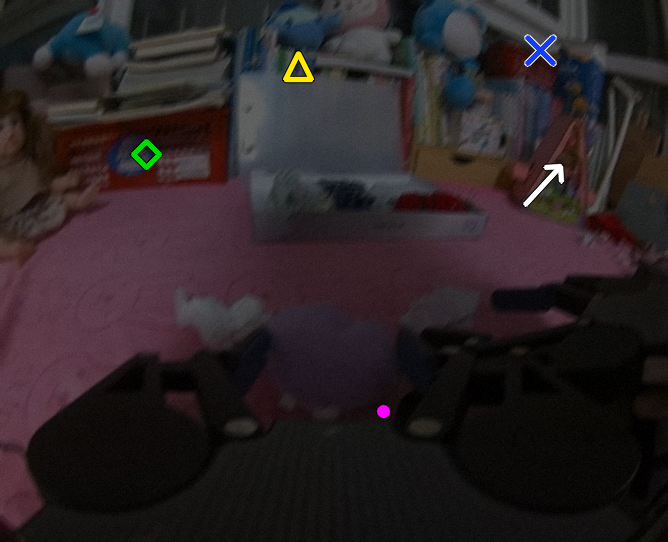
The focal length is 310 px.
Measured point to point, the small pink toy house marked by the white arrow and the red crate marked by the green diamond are 851 mm apart.
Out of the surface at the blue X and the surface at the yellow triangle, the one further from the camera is the surface at the blue X.
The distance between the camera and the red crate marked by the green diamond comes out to 478 mm.
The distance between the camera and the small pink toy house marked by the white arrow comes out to 535 mm.
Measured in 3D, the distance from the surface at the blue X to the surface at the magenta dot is 1167 mm.
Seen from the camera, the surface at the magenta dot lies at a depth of 148 mm.
